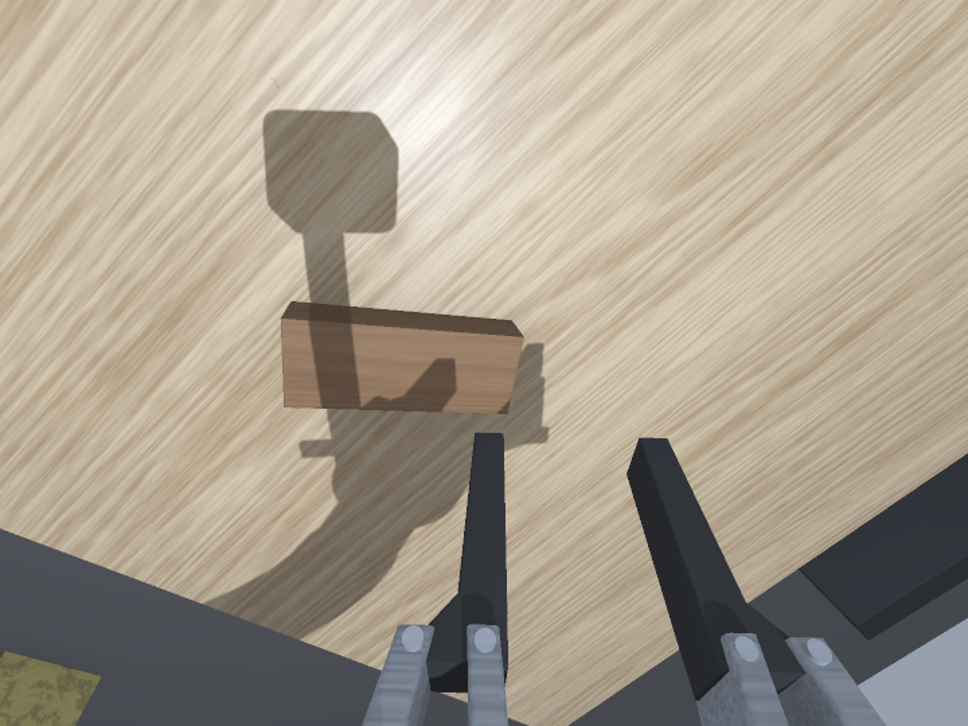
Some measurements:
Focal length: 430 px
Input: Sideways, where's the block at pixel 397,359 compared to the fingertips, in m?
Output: 0.074 left
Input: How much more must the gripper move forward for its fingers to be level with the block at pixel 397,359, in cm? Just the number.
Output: 7.5
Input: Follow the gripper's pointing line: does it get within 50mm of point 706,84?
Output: No.
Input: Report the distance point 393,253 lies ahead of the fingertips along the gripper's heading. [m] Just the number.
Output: 0.109
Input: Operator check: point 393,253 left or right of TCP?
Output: left
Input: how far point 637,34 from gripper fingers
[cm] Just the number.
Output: 19.5
